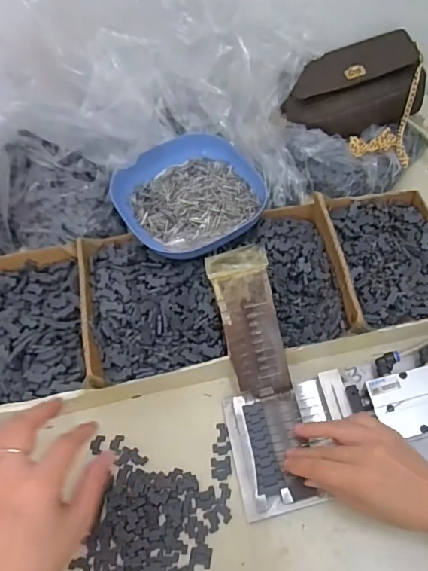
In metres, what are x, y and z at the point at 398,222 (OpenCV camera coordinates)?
(0.206, -0.069, 0.481)

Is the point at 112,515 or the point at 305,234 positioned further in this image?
the point at 305,234

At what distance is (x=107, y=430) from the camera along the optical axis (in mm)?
440

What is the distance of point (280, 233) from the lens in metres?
0.489

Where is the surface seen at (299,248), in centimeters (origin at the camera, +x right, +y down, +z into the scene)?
(9.4, -3.7, 47.8)

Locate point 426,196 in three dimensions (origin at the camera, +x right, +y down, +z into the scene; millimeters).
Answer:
(274, -114, 554)

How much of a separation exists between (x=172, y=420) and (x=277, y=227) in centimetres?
22.8

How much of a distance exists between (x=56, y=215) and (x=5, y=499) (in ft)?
1.009

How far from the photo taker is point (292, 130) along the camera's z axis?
0.551 metres

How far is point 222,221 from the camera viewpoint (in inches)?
19.43

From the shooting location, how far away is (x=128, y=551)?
372 millimetres

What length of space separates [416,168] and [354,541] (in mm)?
469

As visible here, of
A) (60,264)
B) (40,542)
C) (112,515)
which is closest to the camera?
(40,542)

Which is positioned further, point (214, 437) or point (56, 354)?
point (56, 354)

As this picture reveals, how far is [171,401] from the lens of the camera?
449 millimetres

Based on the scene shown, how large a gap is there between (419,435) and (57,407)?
11.95 inches

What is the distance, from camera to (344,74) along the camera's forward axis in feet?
1.815

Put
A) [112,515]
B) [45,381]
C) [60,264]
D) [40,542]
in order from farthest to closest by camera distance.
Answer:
[60,264], [45,381], [112,515], [40,542]

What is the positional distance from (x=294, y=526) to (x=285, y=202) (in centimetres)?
34.1

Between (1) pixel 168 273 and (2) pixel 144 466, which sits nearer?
(2) pixel 144 466

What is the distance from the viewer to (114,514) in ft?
1.274

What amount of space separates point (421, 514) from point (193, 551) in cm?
19.6

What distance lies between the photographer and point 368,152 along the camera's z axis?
0.541 metres
